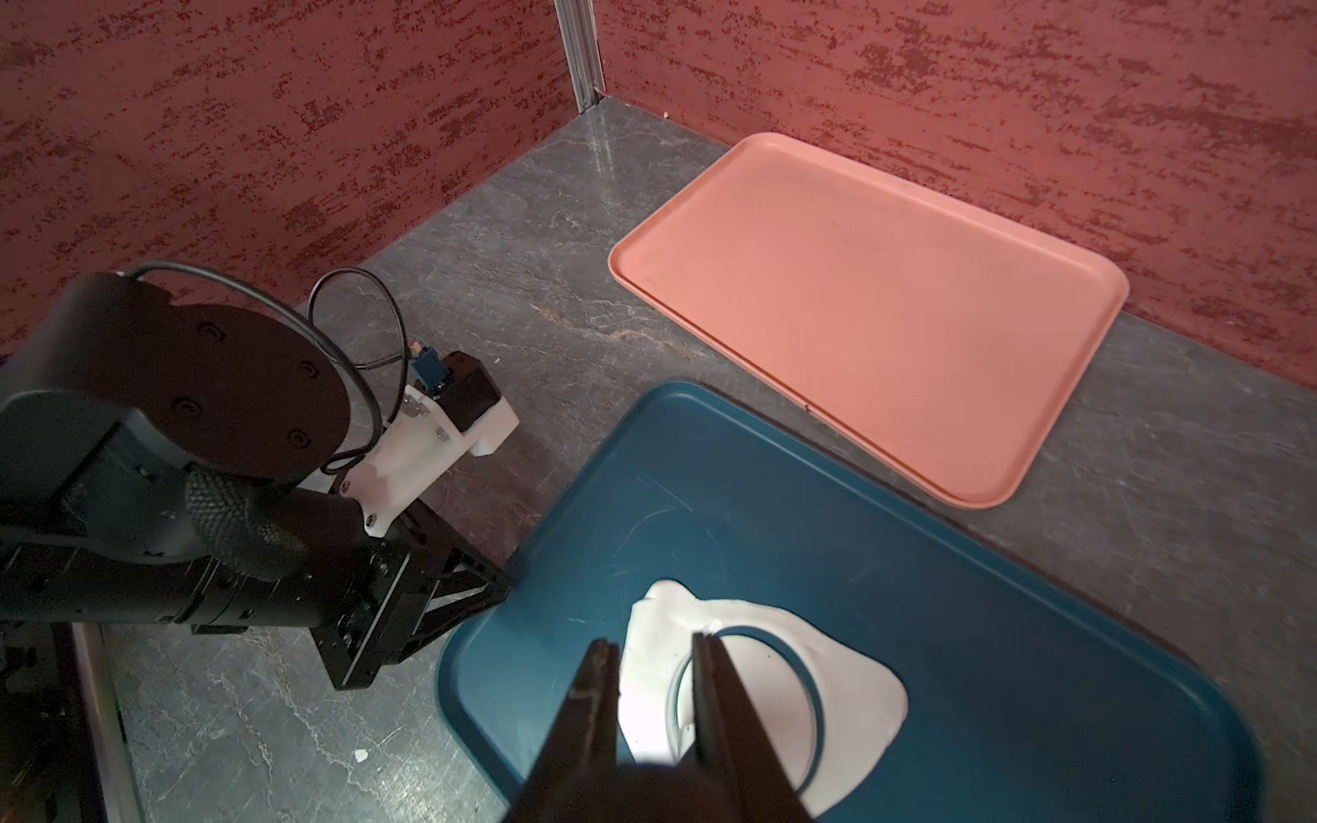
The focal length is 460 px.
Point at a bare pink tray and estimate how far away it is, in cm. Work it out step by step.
Pixel: (916, 315)
Opposite edges: (689, 185), (1064, 403)
Size in pixels = sqrt((1064 - 689)**2 + (403 - 185)**2) = 434 px
Actual size ~ 38.3 cm
Depth = focal length * actual size / size in pixels = 460 * 38.3 / 434 = 40.6 cm
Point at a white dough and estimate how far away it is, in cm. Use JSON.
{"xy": [861, 693], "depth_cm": 25.9}
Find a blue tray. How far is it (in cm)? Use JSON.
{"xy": [1058, 724], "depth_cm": 24.6}
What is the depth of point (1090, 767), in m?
0.236
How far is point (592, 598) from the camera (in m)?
0.306
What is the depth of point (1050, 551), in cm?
29.2
